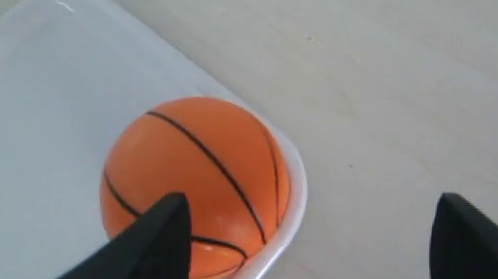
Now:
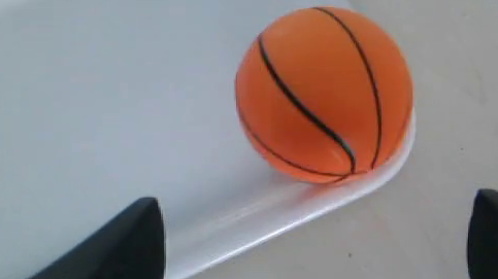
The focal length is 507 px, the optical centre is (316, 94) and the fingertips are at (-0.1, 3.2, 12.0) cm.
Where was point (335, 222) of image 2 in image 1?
out of view
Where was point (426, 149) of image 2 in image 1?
[321, 178]
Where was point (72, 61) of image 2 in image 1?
out of view
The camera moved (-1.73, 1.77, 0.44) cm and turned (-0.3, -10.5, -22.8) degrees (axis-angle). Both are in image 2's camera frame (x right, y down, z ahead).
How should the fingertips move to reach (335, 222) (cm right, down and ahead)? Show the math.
Same point in image 1: out of view, so can't triangulate
Estimated depth ≈ 18.2 cm
Right of the camera = (x - centre x) × depth / focal length = (335 - 316) × 18.2 / 507 = 0.7 cm
Down from the camera = (y - centre y) × depth / focal length = (222 - 94) × 18.2 / 507 = 4.6 cm
From the fingertips = (right, down, depth) - fingertips = (0.7, 4.6, 18.2) - (-0.1, 3.2, 12.0) = (0.8, 1.4, 6.2) cm
Between the fingers? no
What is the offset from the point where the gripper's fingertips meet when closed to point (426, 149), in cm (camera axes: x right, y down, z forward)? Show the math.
Same point in image 1: (321, 178)
Lens distortion: small
With the camera's turn undone = (321, 178) rotated by (0.3, 10.5, 22.8) degrees = (379, 190)
Disparity in x = 379 - 426 = -47 px
Pixels from centre = 379 - 316 = 63 px
Depth = (focal length × move right - pixels from centre × move ahead) / disparity = (507 × (-1.73) - 63 × 0.44) / (-47) = (-877.11 - 27.72) / (-47) = -904.83 / (-47) = 19.3 cm
Right of the camera = (x - centre x) × depth / focal length = (426 - 316) × 19.3 / 507 = 4.2 cm
Down from the camera = (y - centre y) × depth / focal length = (149 - 94) × 19.3 / 507 = 2.1 cm
From the fingertips = (right, down, depth) - fingertips = (4.2, 2.1, 19.3) - (-0.1, 3.2, 12.0) = (4.3, -1.1, 7.3) cm
Between the fingers? no
